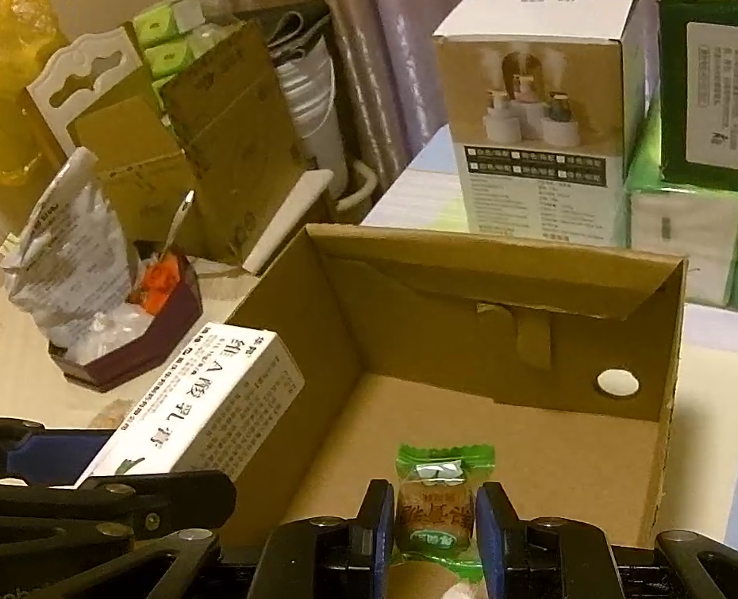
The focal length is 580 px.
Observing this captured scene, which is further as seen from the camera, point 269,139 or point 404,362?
point 269,139

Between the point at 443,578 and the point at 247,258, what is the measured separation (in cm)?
97.6

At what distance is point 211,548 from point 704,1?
0.33 m

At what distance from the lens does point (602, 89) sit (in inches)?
14.02

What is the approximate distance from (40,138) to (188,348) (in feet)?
4.03

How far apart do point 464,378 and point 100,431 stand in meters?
0.24

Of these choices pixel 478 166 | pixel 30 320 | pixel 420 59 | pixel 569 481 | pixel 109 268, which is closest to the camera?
pixel 569 481

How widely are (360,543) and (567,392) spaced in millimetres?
272

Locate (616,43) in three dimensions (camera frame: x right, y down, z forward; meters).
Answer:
(0.151, -0.167, 0.330)

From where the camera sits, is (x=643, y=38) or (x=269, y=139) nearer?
(x=643, y=38)

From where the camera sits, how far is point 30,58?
3.688 feet

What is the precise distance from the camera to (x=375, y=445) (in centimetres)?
37.5

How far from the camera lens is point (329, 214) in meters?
1.45

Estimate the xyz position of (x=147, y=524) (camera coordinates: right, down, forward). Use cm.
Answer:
(-6.1, 5.8, 14.4)

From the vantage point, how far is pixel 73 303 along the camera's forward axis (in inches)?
38.96

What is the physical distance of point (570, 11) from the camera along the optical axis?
372 mm

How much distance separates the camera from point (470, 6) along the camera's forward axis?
1.364ft

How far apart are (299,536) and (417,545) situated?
47 millimetres

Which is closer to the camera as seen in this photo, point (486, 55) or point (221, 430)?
point (221, 430)

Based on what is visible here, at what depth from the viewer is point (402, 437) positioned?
1.229 feet

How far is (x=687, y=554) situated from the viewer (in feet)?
0.24

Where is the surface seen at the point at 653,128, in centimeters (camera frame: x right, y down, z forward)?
(20.6, -13.2, 39.3)

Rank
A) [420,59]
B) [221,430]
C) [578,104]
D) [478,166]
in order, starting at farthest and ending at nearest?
[420,59]
[478,166]
[578,104]
[221,430]
